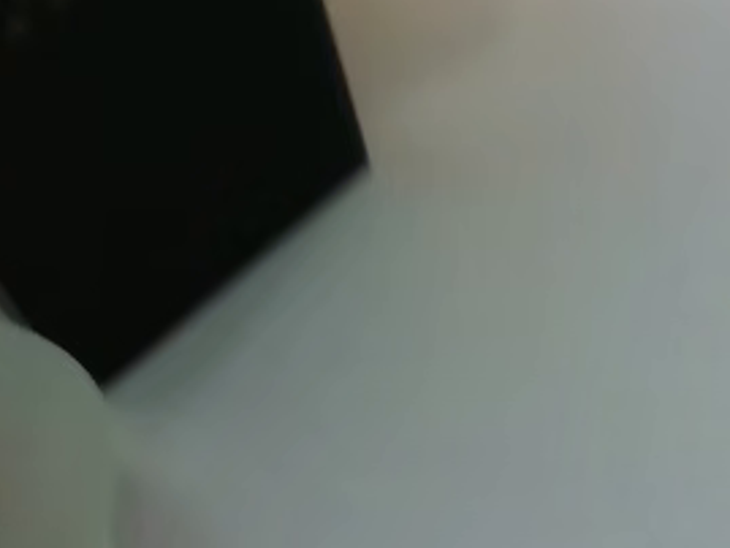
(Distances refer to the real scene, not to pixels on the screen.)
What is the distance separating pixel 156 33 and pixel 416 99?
0.097 meters

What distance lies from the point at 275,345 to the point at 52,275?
2.19 inches

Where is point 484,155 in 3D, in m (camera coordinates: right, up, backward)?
(0.024, 0.023, -0.326)

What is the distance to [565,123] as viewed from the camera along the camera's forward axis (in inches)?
12.84

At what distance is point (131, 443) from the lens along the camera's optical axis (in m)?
0.307

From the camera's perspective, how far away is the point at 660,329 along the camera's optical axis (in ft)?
0.986

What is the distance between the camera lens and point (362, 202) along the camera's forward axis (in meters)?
0.325

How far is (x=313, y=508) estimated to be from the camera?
294mm

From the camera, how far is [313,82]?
0.933ft

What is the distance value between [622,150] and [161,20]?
0.362ft

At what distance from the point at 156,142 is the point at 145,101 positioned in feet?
0.033

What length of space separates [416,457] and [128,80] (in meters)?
0.089

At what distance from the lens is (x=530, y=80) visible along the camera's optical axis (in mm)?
333

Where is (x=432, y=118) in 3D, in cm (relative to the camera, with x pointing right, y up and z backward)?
(1.4, 3.1, -33.2)

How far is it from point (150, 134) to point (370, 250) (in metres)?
0.068

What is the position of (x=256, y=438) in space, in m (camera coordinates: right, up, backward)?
(-0.020, -0.030, -0.303)

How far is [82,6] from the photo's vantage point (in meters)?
0.233

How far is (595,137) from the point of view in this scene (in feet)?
1.061
